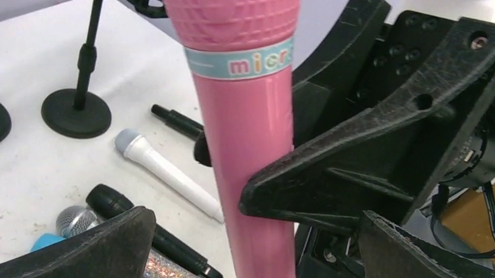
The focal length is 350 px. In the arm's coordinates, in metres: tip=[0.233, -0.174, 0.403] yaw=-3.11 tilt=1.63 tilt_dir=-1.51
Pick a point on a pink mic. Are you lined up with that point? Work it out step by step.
Pink mic: at (233, 14)
Spot straight below the gripper: (254, 216)
Error right in the picture ~ -0.042 m
Error up in the picture ~ 0.006 m
Picture right, in the arm's axes = (cos(yaw), sin(yaw)) = (cos(-3.11), sin(-3.11)) = (-1.000, -0.032)
Picture up, in the arm's axes = (-sin(yaw), cos(yaw)) = (0.032, -1.000)
Move = error right * picture right + error up * picture up = -0.042 * (-1.000, -0.032) + 0.006 * (0.032, -1.000) = (0.042, -0.005) m
Goal = tip + move = (0.233, -0.174) + (0.042, -0.005) = (0.275, -0.179) m
Length of the move = sqrt(0.042**2 + (-0.005)**2) = 0.042 m
Lined up (within 0.02 m)? 0.042 >= 0.02, so no
